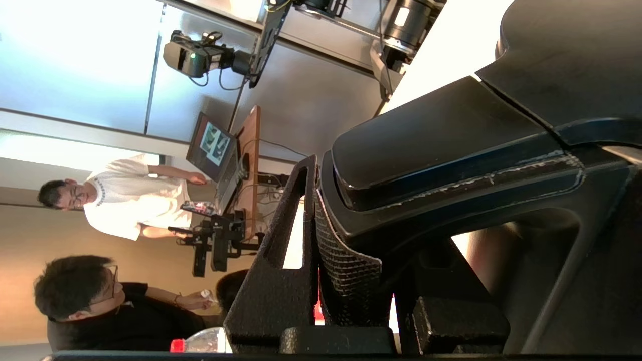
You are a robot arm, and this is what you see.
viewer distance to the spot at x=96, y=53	1.28 meters.
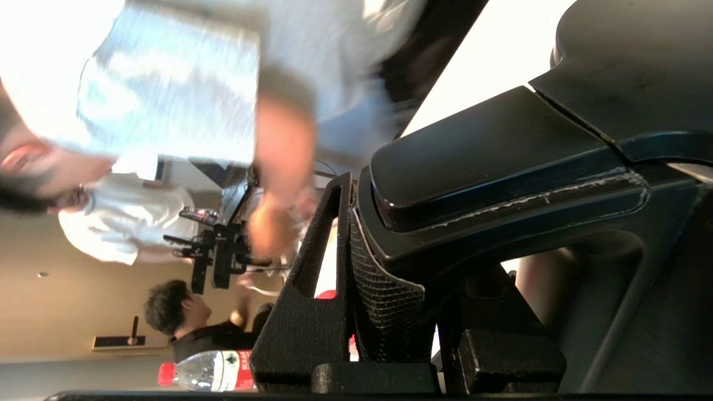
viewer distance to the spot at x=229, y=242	1.14 meters.
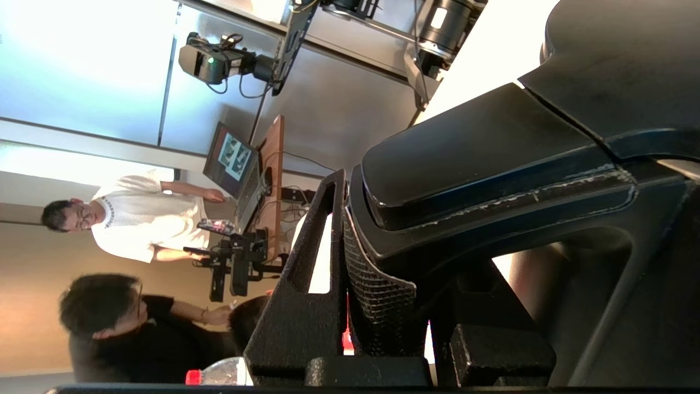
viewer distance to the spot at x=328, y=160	1.91 meters.
